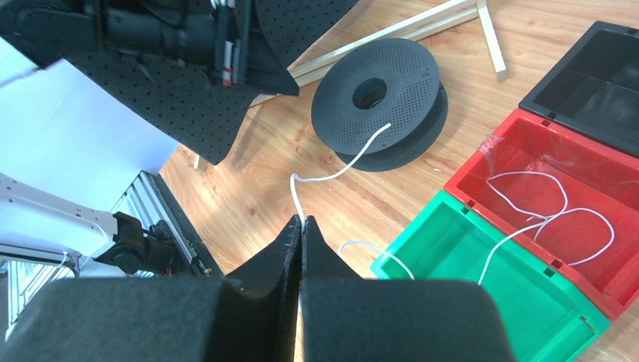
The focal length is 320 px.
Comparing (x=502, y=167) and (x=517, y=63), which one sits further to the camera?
(x=517, y=63)

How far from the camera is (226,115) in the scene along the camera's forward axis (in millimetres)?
617

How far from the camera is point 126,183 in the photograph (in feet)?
2.808

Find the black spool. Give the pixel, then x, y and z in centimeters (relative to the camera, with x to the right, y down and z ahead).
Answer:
[377,105], at (8.7, -10.5, 46.5)

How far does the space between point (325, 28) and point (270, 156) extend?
27.1 centimetres

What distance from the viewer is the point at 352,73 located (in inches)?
20.21

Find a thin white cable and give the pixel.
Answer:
(367,145)

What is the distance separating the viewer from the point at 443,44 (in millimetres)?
527

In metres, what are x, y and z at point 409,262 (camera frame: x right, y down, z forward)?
(0.109, 0.098, 0.380)

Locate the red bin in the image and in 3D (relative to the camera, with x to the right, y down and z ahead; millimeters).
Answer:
[595,177], at (289, -1, 332)

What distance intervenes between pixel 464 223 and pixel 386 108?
7.39 inches

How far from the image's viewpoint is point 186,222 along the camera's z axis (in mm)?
692

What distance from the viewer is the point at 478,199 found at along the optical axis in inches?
15.63

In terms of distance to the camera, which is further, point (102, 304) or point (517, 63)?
point (517, 63)

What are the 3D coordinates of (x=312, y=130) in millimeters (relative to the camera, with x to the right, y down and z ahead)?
(-8, -89, 603)

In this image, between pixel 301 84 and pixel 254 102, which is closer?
pixel 301 84

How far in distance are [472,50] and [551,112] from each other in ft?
0.691

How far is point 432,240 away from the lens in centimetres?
38.1

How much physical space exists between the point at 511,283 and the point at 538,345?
0.211 feet

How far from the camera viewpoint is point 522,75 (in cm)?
44.2

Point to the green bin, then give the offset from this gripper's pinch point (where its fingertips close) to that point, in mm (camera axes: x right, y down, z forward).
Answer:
(455,253), offset (178, 72, 249)
